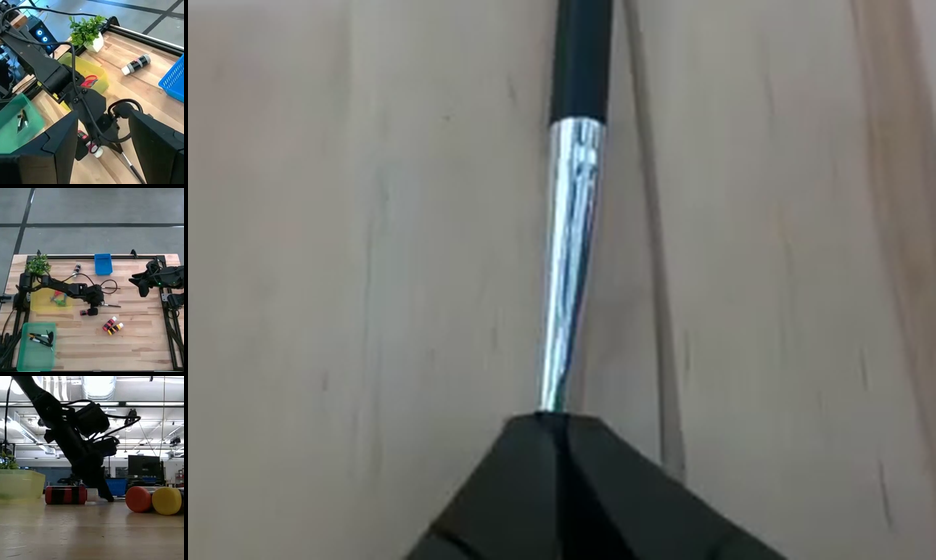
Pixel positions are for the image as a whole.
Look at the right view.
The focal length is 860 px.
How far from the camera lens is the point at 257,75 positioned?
0.364 ft

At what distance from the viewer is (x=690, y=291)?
4.37 inches

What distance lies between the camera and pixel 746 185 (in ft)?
0.382

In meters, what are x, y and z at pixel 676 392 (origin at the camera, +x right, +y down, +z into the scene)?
(0.014, 0.014, 0.107)

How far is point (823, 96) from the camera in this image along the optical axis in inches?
4.81

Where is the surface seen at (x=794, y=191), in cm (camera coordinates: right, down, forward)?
(3.0, -1.2, 11.7)

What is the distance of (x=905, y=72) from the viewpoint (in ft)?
0.410

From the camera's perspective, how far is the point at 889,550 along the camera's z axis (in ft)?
0.342

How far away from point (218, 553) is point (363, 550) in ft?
0.054

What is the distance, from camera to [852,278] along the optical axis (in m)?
0.115

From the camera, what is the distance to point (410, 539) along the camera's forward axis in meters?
0.097

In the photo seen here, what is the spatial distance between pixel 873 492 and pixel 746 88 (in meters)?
0.055

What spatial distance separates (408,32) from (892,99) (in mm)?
67

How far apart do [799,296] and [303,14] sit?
7.6 centimetres
